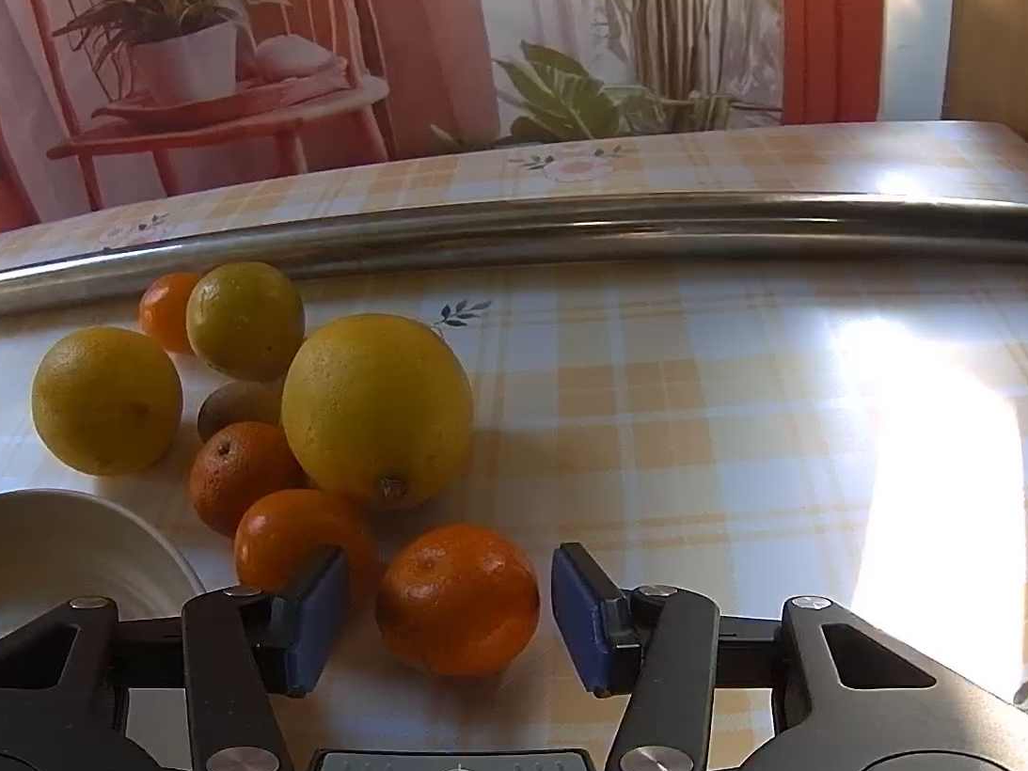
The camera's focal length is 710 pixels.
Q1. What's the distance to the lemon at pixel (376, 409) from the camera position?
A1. Roughly 184 millimeters.

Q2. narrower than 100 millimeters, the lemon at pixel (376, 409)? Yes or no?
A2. Yes.

